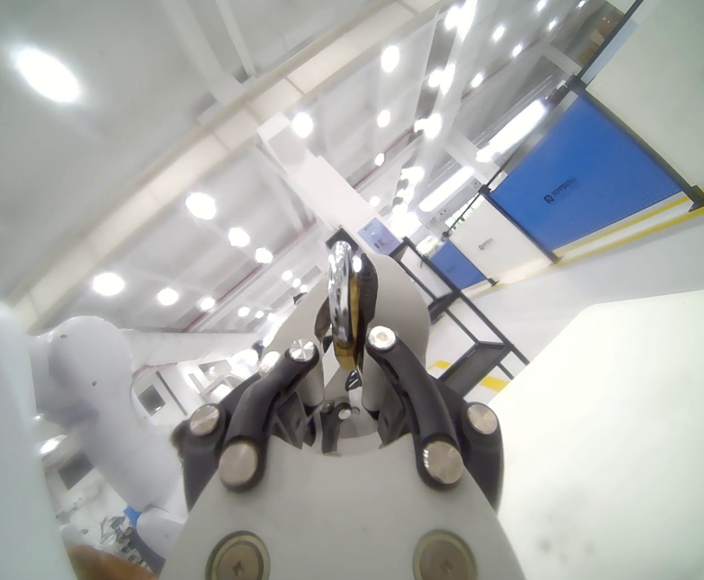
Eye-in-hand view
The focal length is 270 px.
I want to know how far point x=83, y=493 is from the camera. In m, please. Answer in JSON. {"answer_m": 3.7}
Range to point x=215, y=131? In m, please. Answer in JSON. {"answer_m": 2.4}
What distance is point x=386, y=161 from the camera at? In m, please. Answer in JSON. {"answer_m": 4.7}
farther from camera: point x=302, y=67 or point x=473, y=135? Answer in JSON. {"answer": "point x=473, y=135"}
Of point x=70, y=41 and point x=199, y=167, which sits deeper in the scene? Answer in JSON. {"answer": "point x=199, y=167"}
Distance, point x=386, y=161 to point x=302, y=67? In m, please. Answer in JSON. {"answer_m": 2.5}
